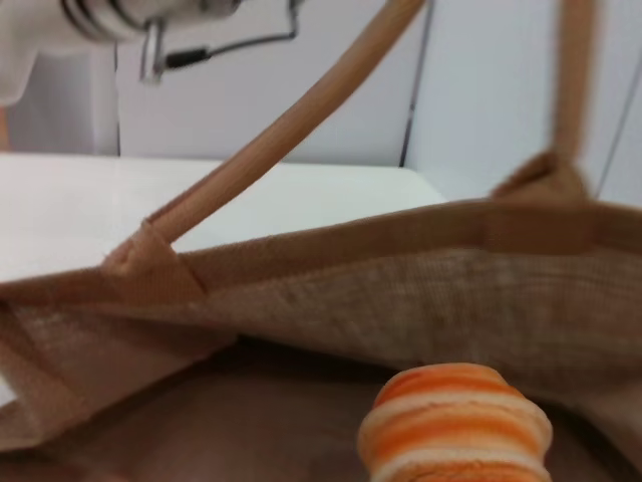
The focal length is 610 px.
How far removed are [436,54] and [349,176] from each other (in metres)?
0.209

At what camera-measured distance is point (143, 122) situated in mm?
778

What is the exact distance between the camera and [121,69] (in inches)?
29.36

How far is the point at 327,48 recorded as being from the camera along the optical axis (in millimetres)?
773

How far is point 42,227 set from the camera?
1.835 ft

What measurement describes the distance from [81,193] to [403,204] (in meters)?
0.365

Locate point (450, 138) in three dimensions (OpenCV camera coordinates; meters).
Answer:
(0.163, -0.138, 0.806)

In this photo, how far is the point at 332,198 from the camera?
2.395 feet

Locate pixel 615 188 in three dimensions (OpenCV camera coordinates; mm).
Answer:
(258, -49, 549)

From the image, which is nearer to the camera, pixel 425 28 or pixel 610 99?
pixel 610 99

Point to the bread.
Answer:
(456, 423)

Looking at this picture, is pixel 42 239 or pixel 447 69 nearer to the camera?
pixel 42 239

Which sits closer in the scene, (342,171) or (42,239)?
(42,239)

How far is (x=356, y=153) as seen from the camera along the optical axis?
2.938 ft

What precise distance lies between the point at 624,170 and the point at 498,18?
279 mm

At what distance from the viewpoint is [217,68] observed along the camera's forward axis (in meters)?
0.764

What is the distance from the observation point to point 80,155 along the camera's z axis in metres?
0.789

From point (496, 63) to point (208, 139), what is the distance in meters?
0.372
